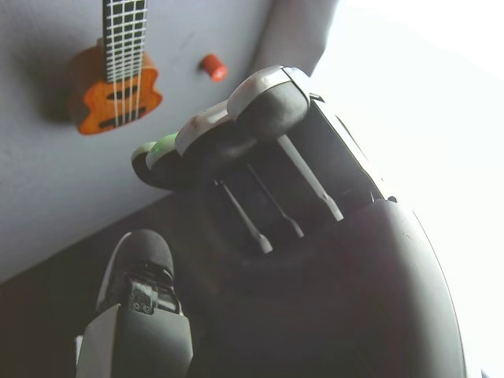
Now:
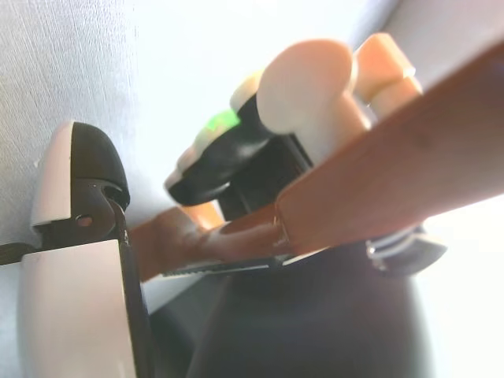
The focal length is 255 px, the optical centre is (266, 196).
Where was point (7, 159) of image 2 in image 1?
out of view
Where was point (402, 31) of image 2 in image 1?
out of view
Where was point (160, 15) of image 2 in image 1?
out of view
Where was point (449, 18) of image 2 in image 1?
out of view
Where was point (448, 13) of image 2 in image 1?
out of view
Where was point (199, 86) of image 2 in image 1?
out of view
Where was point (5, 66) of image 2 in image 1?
out of view
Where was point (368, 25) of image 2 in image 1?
out of view
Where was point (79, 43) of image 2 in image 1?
out of view
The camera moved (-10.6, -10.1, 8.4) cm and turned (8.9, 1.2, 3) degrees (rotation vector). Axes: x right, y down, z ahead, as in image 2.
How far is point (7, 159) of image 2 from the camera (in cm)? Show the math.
Match in image 1: out of view, so can't triangulate
Depth by eye ≈ 11.3 cm
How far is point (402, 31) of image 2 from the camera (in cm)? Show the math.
Match in image 1: out of view, so can't triangulate
Depth by eye ≈ 26.3 cm
